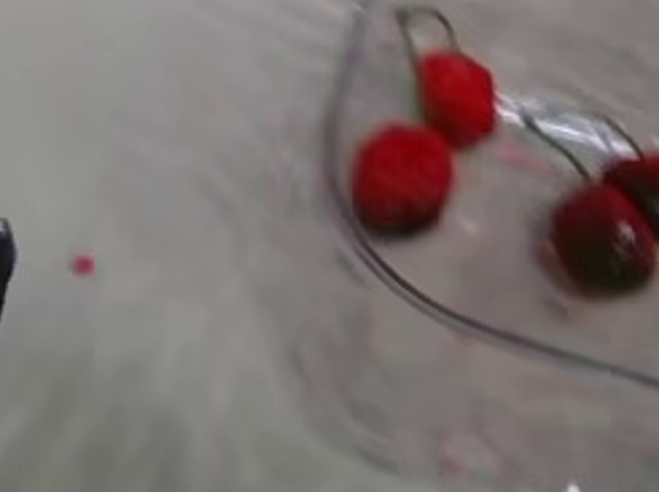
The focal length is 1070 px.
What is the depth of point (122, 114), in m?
0.304
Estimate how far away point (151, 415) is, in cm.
24.5
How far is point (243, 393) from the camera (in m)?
0.253
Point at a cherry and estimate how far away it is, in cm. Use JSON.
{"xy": [407, 168], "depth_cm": 28.9}
